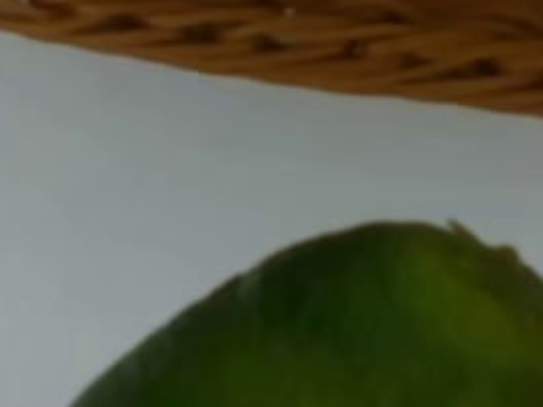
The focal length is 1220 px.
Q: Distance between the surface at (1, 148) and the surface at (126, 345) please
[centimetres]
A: 6 centimeters
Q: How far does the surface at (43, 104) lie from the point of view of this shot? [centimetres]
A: 30 centimeters
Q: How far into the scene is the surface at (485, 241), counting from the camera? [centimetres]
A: 31 centimeters
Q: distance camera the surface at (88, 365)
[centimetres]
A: 31 centimeters
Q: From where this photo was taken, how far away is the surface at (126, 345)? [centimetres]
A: 31 centimeters
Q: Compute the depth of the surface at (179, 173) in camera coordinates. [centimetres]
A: 31 centimeters
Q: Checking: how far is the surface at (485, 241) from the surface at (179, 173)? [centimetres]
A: 8 centimeters
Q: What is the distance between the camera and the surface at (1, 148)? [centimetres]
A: 30 centimeters
